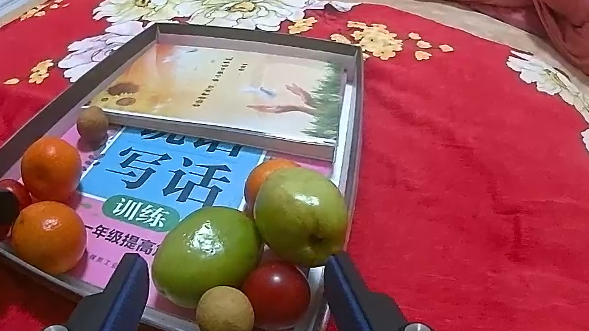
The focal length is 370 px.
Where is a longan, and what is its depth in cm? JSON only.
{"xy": [224, 313], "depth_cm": 13.6}
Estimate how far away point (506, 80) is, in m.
0.314
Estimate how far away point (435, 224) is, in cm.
20.2
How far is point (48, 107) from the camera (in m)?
0.261
